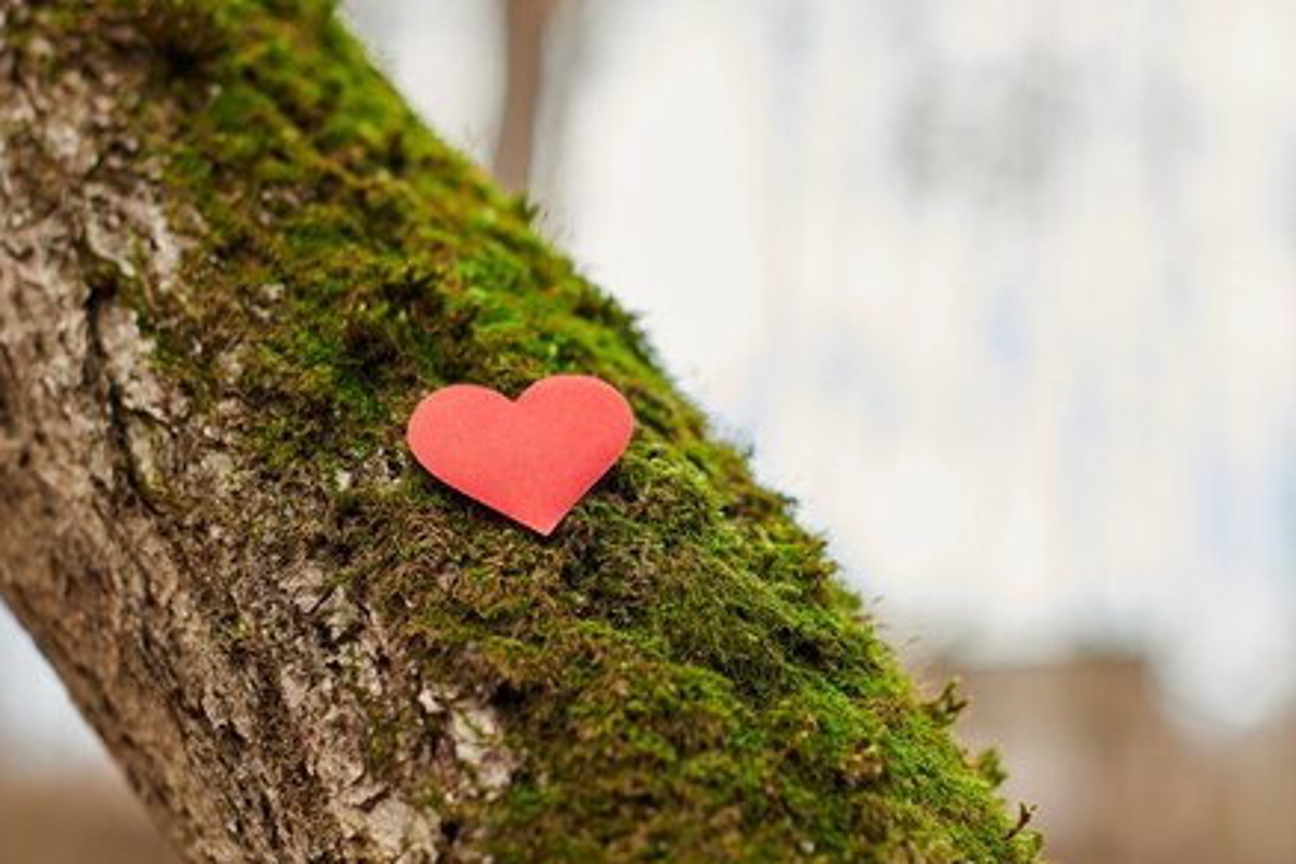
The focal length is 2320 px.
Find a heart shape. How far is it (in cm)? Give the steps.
Position in the image: (522, 445)
Endpoints: (409, 448), (631, 436)
Span in pixels = sqrt((631 - 409)^2 + (448 - 436)^2) = 222 px
True span: about 4.8 cm
Depth = focal length * true span / span in pixels = 2320 * 4.8 / 222 = 50.2 cm
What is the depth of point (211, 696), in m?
0.50
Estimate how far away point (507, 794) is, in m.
0.48
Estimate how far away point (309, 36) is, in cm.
55.2
